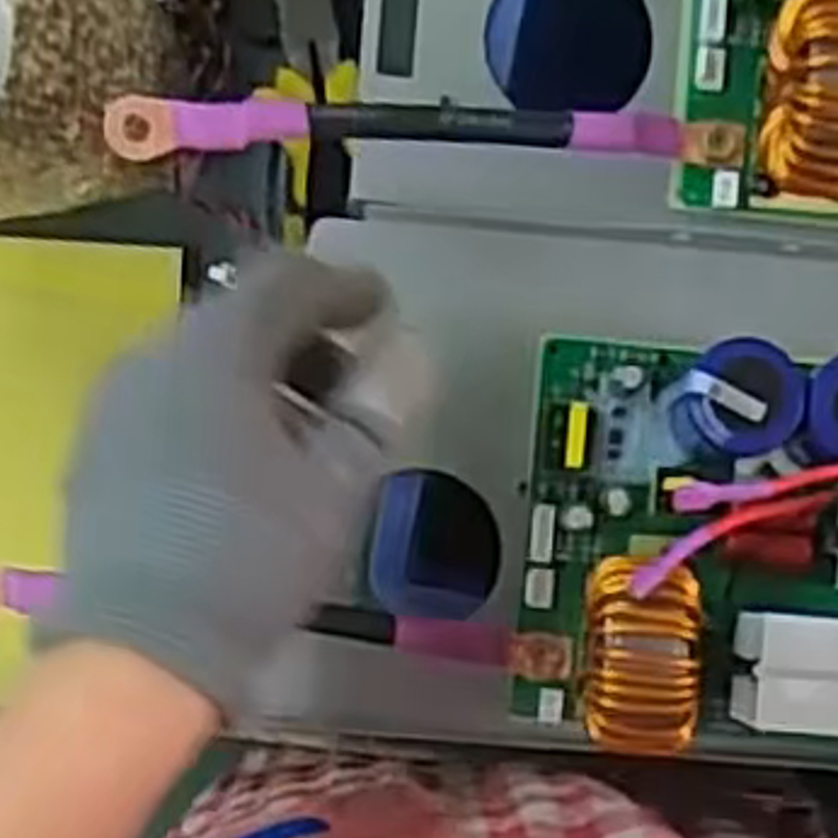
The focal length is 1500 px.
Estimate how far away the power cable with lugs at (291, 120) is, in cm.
45.5
